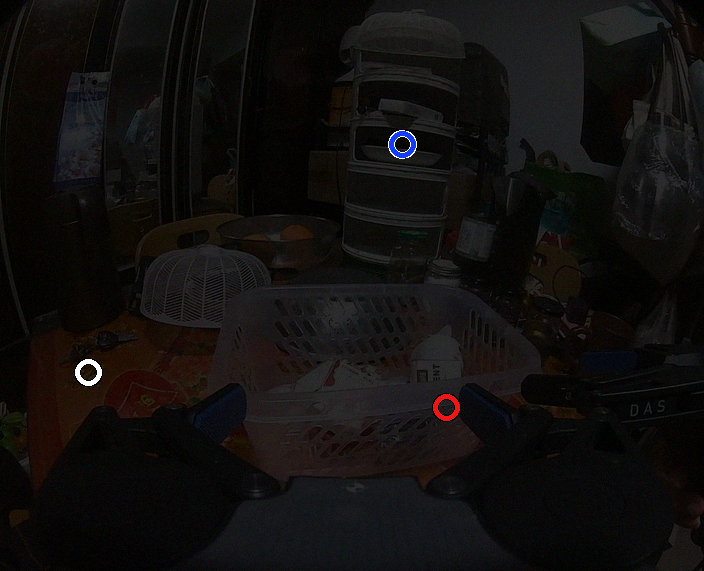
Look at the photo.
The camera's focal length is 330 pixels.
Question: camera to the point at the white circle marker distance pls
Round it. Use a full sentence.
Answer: Measured from the camera, the point at the white circle marker is 0.36 metres away.

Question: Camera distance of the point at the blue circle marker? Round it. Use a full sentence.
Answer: Relative to the camera, the point at the blue circle marker sits at a depth of 0.59 metres.

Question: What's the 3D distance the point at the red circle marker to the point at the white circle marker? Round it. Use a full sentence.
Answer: Measured in 3D, the distance from the point at the red circle marker to the point at the white circle marker is 0.49 metres.

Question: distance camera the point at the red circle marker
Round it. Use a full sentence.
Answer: The point at the red circle marker has a depth from the camera of 0.25 metres.

